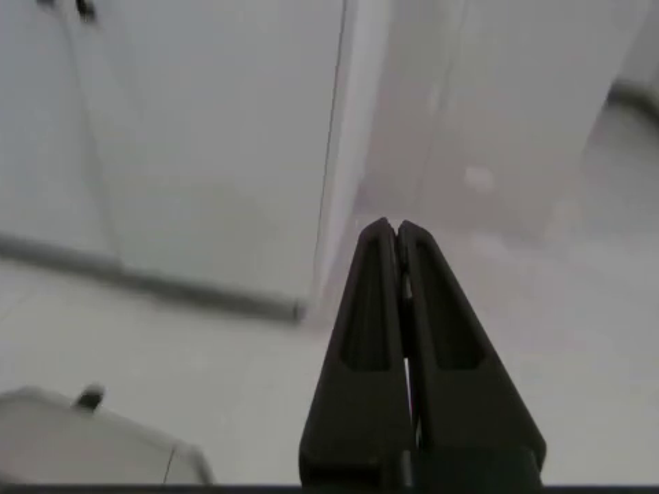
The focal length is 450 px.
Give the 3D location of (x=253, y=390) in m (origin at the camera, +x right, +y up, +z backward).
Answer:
(-0.136, -0.262, -0.831)

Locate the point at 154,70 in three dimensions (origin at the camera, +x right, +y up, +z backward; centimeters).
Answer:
(-25.3, 25.7, -67.6)

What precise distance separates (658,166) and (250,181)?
1.72 meters

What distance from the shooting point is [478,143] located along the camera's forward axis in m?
1.16

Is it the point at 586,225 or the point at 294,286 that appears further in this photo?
the point at 586,225

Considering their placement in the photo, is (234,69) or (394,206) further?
(394,206)

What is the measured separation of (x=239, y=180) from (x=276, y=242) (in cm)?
12.3

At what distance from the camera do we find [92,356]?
86.9cm

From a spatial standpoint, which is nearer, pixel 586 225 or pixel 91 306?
pixel 91 306

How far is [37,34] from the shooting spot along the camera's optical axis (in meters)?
0.70

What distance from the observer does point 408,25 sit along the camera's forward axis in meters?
1.03

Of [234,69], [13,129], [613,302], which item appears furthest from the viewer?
[613,302]

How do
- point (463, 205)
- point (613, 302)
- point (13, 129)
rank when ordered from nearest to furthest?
point (13, 129) < point (613, 302) < point (463, 205)

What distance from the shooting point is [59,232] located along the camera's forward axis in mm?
950

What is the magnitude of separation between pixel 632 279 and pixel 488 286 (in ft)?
1.42

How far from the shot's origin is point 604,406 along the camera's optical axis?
85.5cm

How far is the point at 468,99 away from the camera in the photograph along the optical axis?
1.10m

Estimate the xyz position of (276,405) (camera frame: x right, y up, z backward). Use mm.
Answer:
(-92, -283, -810)

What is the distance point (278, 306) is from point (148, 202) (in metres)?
0.33

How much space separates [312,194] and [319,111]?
13.4cm

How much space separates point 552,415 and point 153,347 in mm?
780

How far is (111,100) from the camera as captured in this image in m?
0.73

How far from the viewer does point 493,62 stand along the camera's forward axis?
1.04 metres
